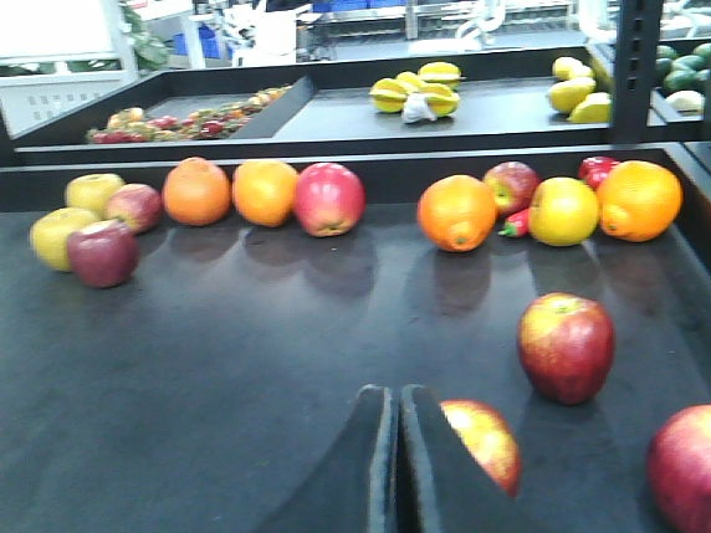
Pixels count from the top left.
Query: The dark red apple is fixed in place; which horizontal direction should the orange seen at [639, 195] be shifted to reach it?
Result: left
Query: Is the orange seen at [639, 195] narrow enough for gripper fingers that max out at 2.8 in? Write 1 for yes and 0 for no.
Result: 0
